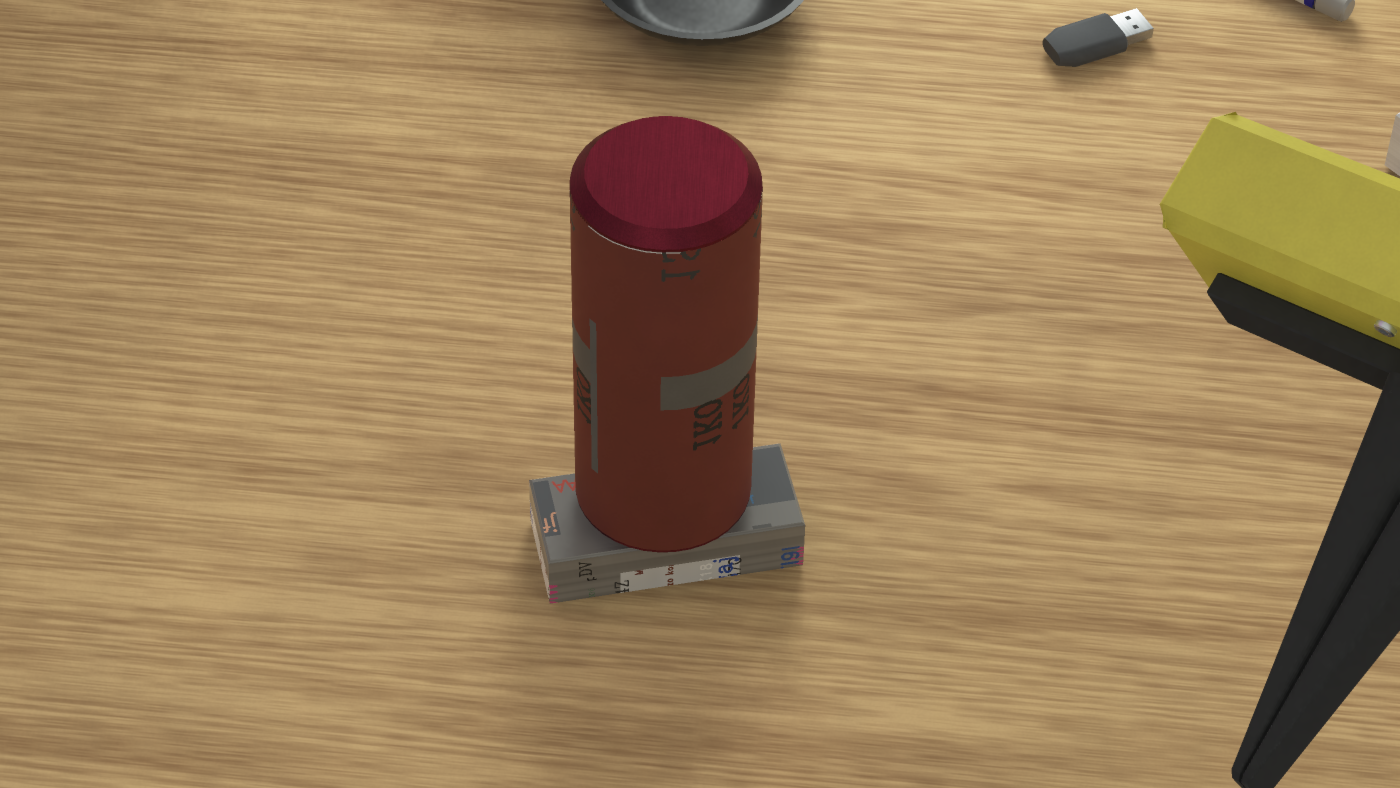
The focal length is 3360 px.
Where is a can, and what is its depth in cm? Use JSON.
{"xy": [664, 330], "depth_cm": 92.8}
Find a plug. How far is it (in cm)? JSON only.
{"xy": [1096, 38], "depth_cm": 118.3}
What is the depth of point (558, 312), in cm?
109.9
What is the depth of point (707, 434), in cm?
96.4
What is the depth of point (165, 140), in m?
1.152
